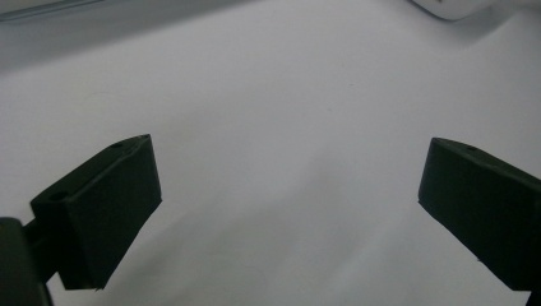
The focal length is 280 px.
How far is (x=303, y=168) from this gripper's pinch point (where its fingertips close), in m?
0.038

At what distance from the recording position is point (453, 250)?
13.9 cm

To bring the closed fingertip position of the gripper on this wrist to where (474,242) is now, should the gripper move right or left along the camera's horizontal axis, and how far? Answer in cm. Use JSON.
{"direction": "right", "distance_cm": 4.5}

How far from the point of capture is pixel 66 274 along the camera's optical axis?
0.198 feet

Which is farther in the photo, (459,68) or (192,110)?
(459,68)

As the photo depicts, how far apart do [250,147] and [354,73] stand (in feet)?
0.342

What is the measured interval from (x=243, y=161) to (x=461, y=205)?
0.096 m

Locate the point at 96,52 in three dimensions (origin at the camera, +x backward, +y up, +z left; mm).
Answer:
(-166, 61, 105)

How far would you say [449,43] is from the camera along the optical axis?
0.251m

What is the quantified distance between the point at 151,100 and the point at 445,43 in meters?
0.255

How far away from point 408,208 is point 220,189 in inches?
3.95

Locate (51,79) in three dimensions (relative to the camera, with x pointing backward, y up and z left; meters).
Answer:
(-0.150, 0.040, 0.119)

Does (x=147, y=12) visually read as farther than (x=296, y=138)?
Yes

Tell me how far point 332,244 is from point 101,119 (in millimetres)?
131

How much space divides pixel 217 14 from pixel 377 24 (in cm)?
14.0

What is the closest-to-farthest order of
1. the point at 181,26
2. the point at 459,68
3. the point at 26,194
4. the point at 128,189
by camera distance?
the point at 128,189 < the point at 26,194 < the point at 181,26 < the point at 459,68

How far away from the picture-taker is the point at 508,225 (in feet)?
0.214

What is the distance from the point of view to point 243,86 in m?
0.174

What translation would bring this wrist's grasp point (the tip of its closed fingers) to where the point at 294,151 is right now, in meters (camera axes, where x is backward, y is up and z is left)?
(-0.043, 0.003, -0.003)

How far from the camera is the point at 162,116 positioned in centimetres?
15.0

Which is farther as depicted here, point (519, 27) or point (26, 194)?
point (519, 27)

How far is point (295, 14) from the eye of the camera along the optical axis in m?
0.229

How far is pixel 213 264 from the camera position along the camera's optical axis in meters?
0.115

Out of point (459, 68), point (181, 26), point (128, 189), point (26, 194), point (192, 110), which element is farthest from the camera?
point (459, 68)

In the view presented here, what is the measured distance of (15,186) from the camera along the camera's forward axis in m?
0.117

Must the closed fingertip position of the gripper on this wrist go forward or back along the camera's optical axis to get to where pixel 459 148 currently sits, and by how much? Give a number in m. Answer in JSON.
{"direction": "back", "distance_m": 0.032}

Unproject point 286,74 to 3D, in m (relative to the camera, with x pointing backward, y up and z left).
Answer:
(-0.188, 0.053, -0.011)
